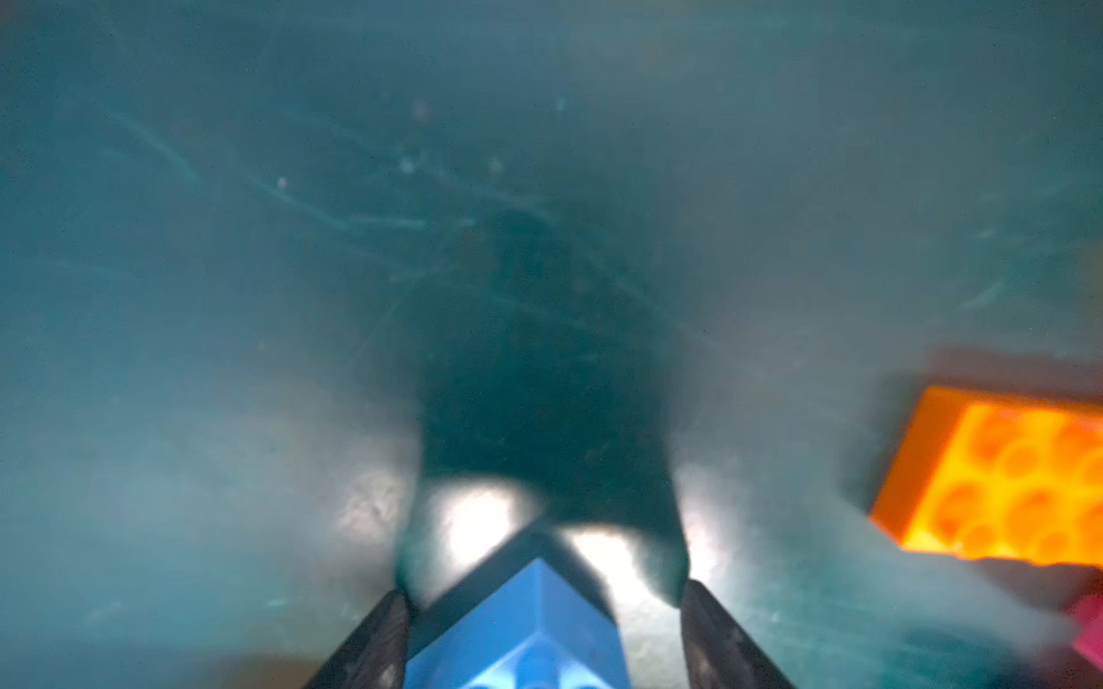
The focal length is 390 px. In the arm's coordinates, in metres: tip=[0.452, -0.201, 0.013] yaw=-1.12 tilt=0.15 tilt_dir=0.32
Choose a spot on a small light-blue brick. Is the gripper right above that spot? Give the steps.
Small light-blue brick: at (534, 633)
Where the gripper would land: (540, 601)
Offset right in the picture ≈ -0.001 m
Offset up in the picture ≈ 0.009 m, ignoring height (the point only appears below the landing spot because of the viewpoint)
Picture right, in the arm's axes = (cos(yaw), sin(yaw)) = (cos(-1.12), sin(-1.12)) = (0.436, -0.900)
Picture up, in the arm's axes = (-sin(yaw), cos(yaw)) = (0.900, 0.436)
Move = offset right * picture right + offset up * picture up = -0.001 * (0.436, -0.900) + 0.009 * (0.900, 0.436) = (0.008, 0.005) m
New position = tip + move = (0.452, -0.201) + (0.008, 0.005) = (0.460, -0.196) m
Length of the move = sqrt(0.008^2 + 0.005^2) = 0.009 m
Lined up (within 0.02 m)? 0.009 < 0.02, so yes
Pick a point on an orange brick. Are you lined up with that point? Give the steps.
Orange brick: at (994, 484)
Where the gripper would land: (540, 601)
Offset right in the picture ≈ 0.090 m
Offset up in the picture ≈ 0.035 m
Picture right, in the arm's axes = (cos(yaw), sin(yaw)) = (cos(-1.12), sin(-1.12)) = (0.436, -0.900)
Picture up, in the arm's axes = (-sin(yaw), cos(yaw)) = (0.900, 0.436)
Move = offset right * picture right + offset up * picture up = 0.090 * (0.436, -0.900) + 0.035 * (0.900, 0.436) = (0.071, -0.066) m
New position = tip + move = (0.452, -0.201) + (0.071, -0.066) = (0.523, -0.267) m
Length of the move = sqrt(0.071^2 + (-0.066)^2) = 0.097 m
Lined up (within 0.02 m)? 0.097 >= 0.02, so no
